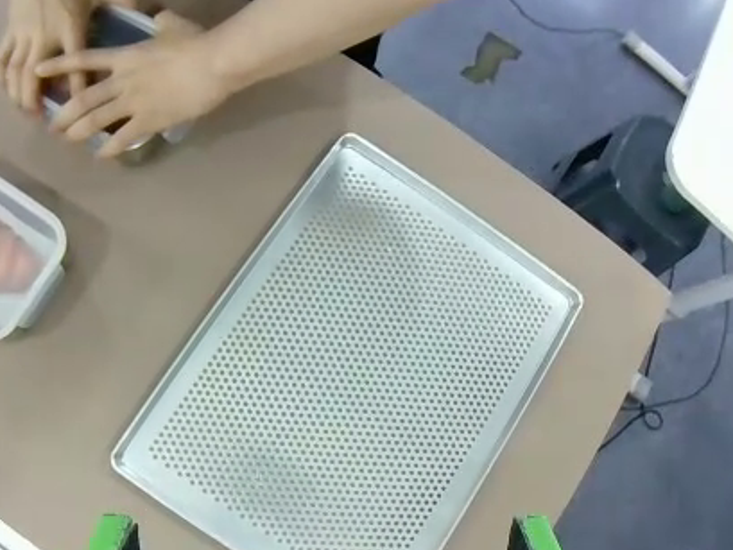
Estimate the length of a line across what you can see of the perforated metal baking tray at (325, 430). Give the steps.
Physical size ≈ 30.5 cm
Edges: (223, 295), (486, 470)
Size in pixels = √((486 − 223)² + (470 − 295)²) = 316 px
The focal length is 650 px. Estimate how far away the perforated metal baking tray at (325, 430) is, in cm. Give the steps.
Depth = focal length × physical size / size in pixels = 650 × 30.5 / 316 = 62.7 cm
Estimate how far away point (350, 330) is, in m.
0.620
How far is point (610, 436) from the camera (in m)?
1.559
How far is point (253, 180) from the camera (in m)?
0.632
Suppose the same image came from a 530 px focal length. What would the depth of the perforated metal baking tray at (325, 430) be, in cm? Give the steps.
Depth = focal length × physical size / size in pixels = 530 × 30.5 / 316 = 51.2 cm
